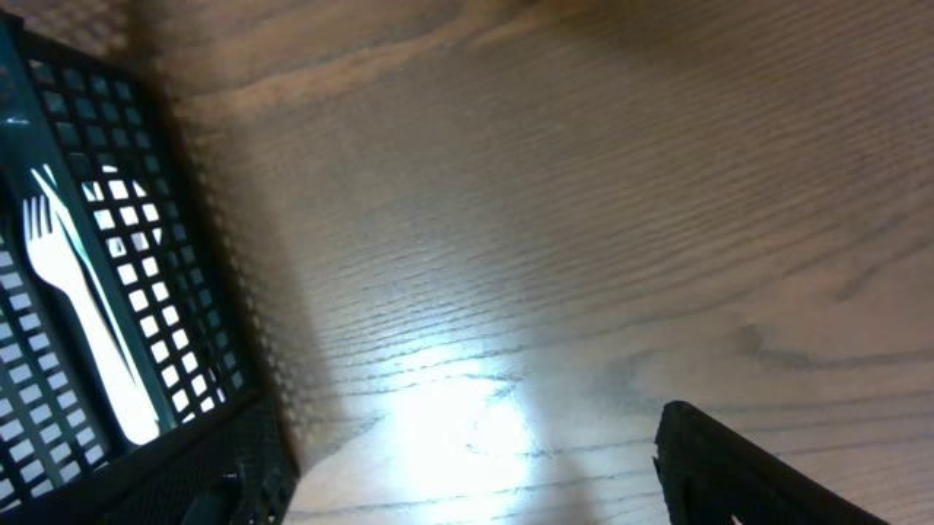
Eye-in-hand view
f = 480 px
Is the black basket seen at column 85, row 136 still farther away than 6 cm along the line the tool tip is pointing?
yes
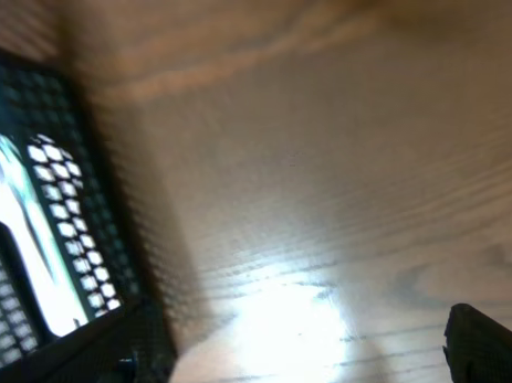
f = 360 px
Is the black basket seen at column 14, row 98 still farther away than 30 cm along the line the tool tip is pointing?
no
